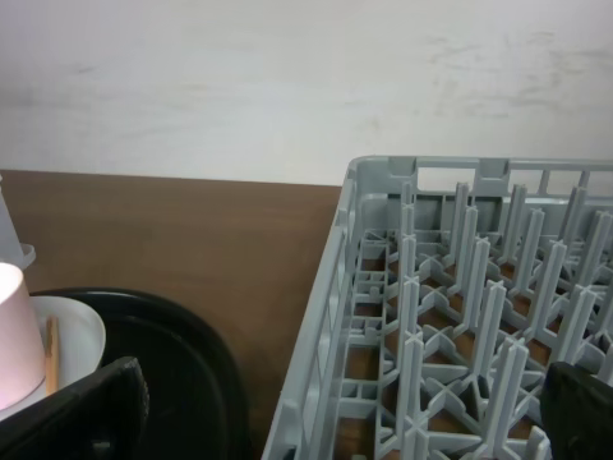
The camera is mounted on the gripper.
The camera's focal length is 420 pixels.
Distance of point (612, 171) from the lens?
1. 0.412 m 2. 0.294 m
1

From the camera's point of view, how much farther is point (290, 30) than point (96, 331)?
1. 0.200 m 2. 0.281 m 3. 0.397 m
1

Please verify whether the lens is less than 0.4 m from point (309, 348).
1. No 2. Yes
2

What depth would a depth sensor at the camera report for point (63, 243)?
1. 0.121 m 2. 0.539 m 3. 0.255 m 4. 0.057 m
2

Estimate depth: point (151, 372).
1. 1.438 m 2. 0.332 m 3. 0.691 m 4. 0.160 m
2

